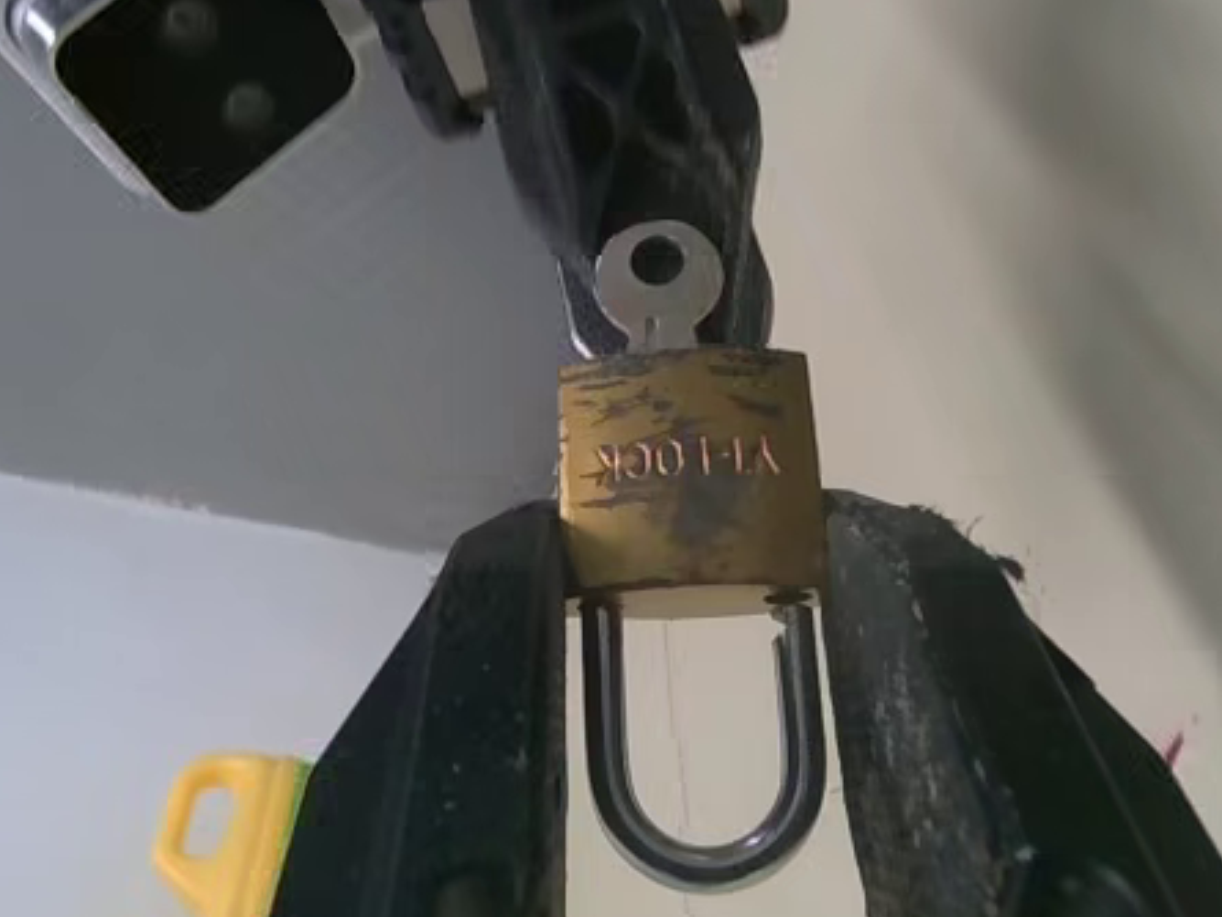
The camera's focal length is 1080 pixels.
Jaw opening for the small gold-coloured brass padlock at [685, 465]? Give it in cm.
about 2.3 centimetres
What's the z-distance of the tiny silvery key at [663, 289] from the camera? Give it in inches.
about 4.5 inches
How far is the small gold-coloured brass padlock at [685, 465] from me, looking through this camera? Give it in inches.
about 3.8 inches
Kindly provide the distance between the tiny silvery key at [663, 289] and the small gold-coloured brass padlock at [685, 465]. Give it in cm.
about 2.6 centimetres
